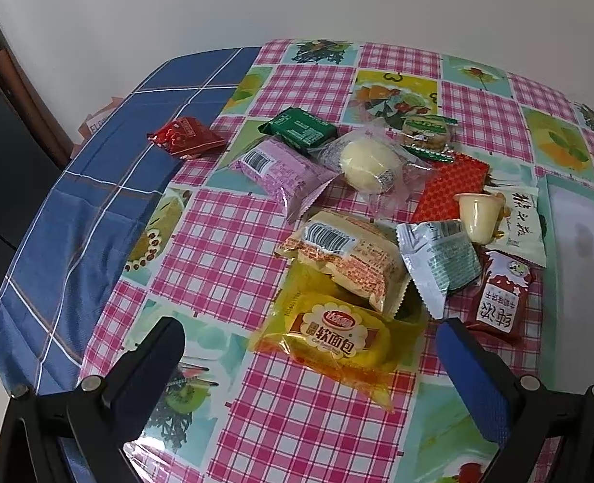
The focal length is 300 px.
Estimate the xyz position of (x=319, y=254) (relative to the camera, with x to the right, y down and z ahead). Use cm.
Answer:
(1.7, 0.9, 21.4)

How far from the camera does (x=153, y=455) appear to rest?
0.577 ft

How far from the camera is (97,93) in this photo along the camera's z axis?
712 mm

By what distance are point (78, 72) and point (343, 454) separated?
1129mm

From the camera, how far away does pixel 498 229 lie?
21.8 centimetres

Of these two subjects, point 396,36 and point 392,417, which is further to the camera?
point 396,36

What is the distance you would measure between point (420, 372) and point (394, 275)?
0.252ft

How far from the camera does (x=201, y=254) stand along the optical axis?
0.274 m

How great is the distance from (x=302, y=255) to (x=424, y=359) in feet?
0.405

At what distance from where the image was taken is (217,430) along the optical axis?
186 mm

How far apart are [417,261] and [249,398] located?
0.518 feet

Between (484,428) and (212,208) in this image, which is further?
(212,208)

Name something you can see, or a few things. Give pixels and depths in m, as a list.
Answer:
- yellow soft-bread pack (335,330): 0.180 m
- cream bread pack (349,253): 0.202 m
- round white bun (366,164): 0.242 m
- silver-green packet (438,260): 0.182 m
- small red packet (185,138): 0.313 m
- pudding cup (477,214): 0.209 m

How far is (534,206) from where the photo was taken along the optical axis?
0.221 metres

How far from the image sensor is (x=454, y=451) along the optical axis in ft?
0.492

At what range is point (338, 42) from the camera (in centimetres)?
40.8

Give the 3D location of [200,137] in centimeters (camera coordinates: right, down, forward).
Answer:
(-11.6, -12.2, 32.4)

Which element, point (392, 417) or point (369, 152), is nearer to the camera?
point (392, 417)
